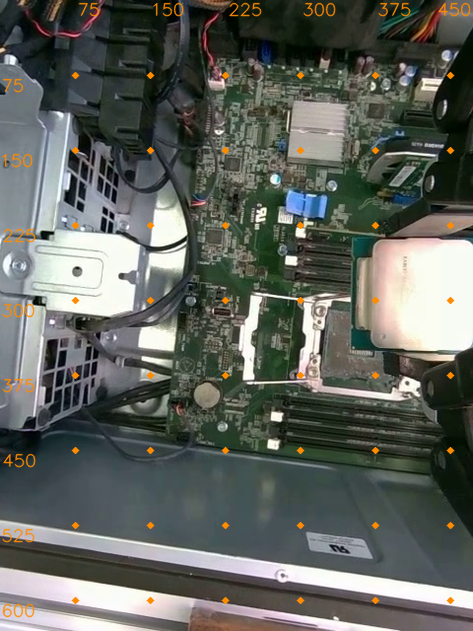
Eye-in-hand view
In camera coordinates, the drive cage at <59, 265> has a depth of 228mm.
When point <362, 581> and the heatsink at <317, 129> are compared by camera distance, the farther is the heatsink at <317, 129>.
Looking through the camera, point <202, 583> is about 153mm away.
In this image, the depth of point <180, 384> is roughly 307mm.
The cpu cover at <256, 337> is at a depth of 303mm.
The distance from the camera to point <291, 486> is 252mm.
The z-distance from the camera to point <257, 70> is 298mm.
